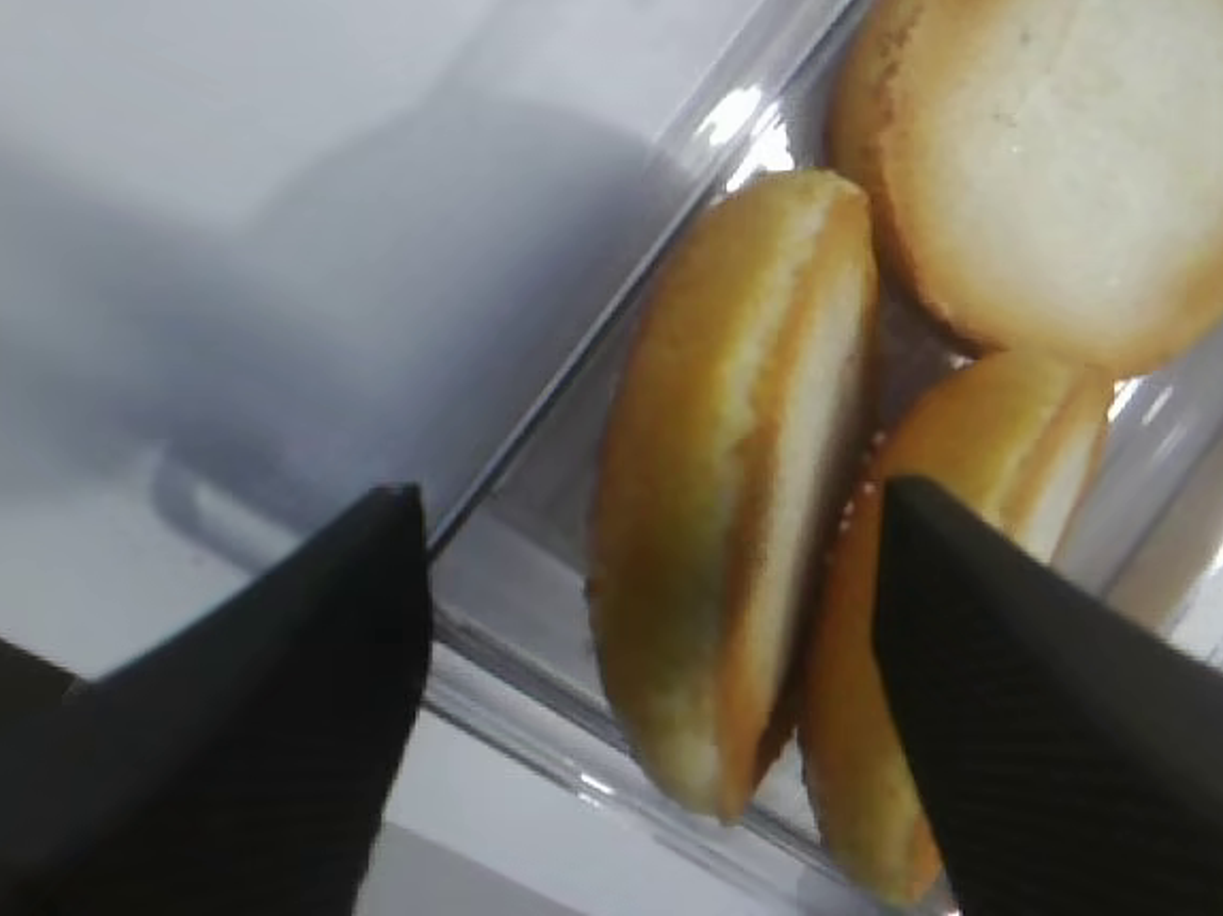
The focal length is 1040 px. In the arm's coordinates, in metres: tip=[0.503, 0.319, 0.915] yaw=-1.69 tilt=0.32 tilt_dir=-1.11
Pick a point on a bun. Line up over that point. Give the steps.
Bun: pixel (734, 424)
Spot straight below the gripper: (642, 583)
Offset right in the picture ≈ 0.011 m
Offset up in the picture ≈ 0.019 m
Picture right, in the arm's axes = (cos(yaw), sin(yaw)) = (cos(-1.69), sin(-1.69)) = (-0.119, -0.993)
Picture up, in the arm's axes = (-sin(yaw), cos(yaw)) = (0.993, -0.119)
Move = offset right × picture right + offset up × picture up = 0.011 × (-0.119, -0.993) + 0.019 × (0.993, -0.119) = (0.018, -0.013) m
New position = tip + move = (0.503, 0.319) + (0.018, -0.013) = (0.521, 0.306) m
Distance to move = √(0.018² + (-0.013)²) = 0.022 m
Lined up to begin with (within 0.02 m)? 0.022 ≥ 0.02, so no
